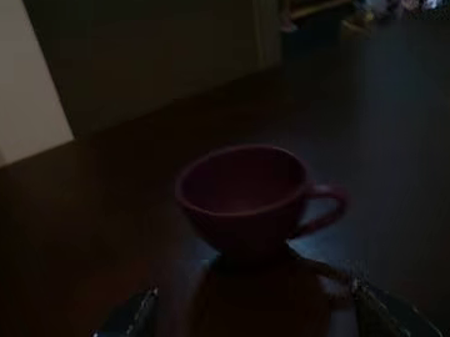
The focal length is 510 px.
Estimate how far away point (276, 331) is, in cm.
30.8
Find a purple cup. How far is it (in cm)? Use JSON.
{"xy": [243, 196], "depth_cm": 38.6}
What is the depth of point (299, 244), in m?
0.366
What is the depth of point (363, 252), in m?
0.347
